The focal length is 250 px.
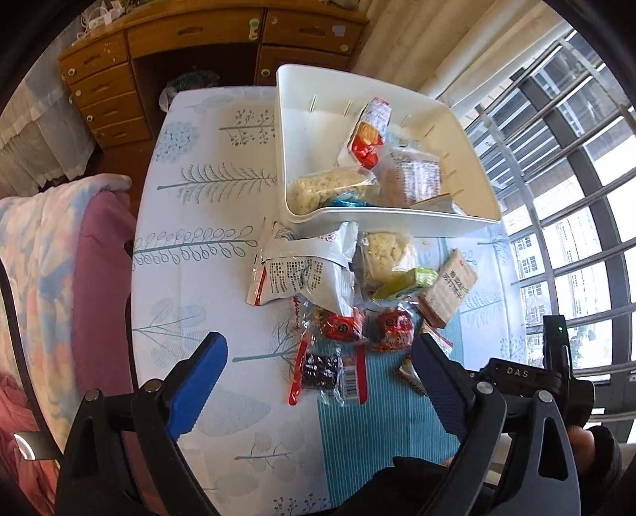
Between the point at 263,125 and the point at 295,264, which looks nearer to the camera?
the point at 295,264

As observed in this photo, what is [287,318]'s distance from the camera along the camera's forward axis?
0.26 metres

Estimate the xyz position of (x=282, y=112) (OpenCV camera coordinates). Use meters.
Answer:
(-0.035, -0.165, 0.217)

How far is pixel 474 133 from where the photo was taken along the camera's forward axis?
1.684 feet

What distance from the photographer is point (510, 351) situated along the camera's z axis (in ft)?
1.10

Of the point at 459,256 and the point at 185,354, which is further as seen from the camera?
the point at 459,256

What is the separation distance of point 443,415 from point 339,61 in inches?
39.42

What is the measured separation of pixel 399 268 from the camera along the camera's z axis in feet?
0.89

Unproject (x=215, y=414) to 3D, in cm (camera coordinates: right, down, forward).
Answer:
(-10.5, 15.3, 20.9)

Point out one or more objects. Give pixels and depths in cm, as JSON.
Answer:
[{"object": "silver-white bag", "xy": [305, 274], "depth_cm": 21.8}, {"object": "white bin", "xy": [381, 220], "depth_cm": 24.1}]

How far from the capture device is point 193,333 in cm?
22.6

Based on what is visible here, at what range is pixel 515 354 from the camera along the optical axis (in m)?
0.34

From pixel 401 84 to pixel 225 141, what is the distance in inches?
15.98

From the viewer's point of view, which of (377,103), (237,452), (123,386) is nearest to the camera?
(237,452)

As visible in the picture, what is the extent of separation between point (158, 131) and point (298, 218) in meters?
1.15

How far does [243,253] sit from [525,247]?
602 millimetres

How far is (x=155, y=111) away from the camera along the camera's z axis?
29.94 inches

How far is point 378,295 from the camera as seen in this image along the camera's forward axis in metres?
0.27
